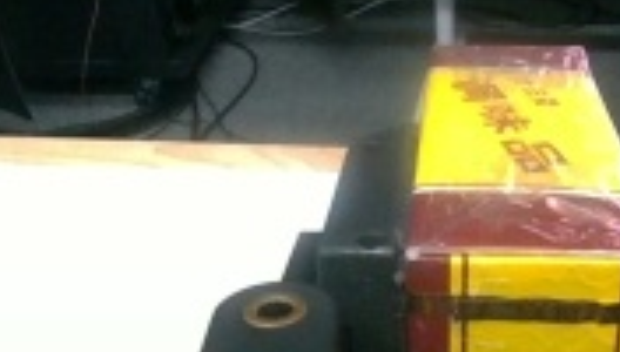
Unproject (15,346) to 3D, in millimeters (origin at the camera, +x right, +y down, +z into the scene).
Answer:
(-106, 63, 304)

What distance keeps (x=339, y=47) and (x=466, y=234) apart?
72.19 inches

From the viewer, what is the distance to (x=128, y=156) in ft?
1.413

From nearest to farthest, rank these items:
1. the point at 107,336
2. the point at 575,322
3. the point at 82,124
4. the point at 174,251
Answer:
the point at 575,322 → the point at 107,336 → the point at 174,251 → the point at 82,124

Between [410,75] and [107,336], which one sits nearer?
[107,336]

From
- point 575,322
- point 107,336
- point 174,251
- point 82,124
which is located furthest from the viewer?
point 82,124

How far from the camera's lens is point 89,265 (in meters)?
0.337

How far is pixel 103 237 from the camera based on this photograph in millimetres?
351

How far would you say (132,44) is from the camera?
1.590 metres

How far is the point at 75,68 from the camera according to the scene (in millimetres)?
1617

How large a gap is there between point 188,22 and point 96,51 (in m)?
0.256

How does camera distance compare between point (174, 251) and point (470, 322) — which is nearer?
point (470, 322)

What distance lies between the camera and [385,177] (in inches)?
3.55

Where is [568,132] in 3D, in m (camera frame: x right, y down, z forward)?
(0.032, -0.005, 0.091)

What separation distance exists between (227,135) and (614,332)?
1.566 meters

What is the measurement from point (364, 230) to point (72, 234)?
0.299 metres

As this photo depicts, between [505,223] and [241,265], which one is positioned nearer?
[505,223]

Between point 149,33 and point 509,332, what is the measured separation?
1.570 meters

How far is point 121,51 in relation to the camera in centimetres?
159.8

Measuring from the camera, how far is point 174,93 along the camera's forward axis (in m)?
1.712

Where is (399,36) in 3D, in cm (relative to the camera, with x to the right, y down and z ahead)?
(22.9, -34.7, 189.2)

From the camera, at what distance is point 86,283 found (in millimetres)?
328
